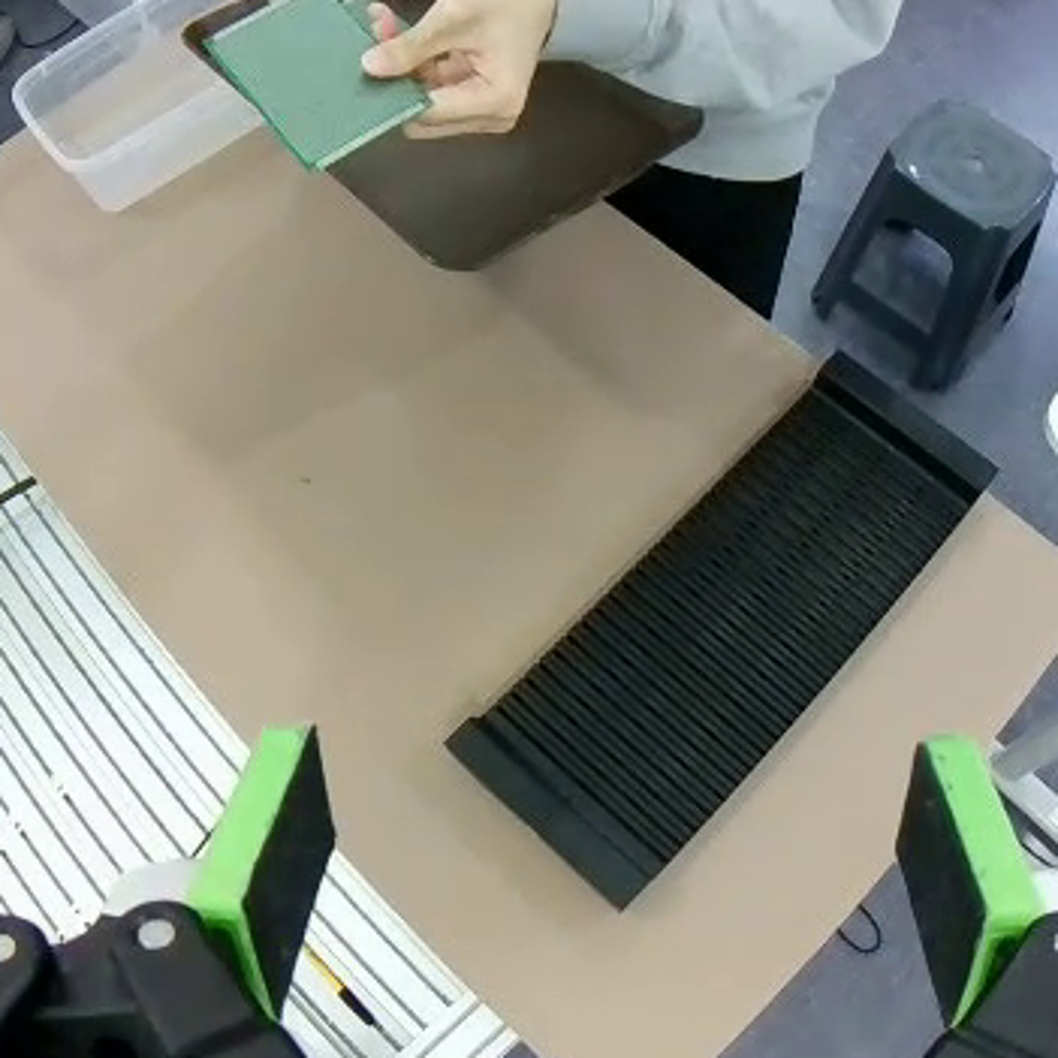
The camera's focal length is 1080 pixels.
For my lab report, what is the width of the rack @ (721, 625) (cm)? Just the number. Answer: 17.8
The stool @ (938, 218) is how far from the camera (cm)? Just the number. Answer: 174.3
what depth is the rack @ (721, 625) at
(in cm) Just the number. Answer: 83.8
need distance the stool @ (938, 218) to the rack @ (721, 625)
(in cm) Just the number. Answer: 115.8
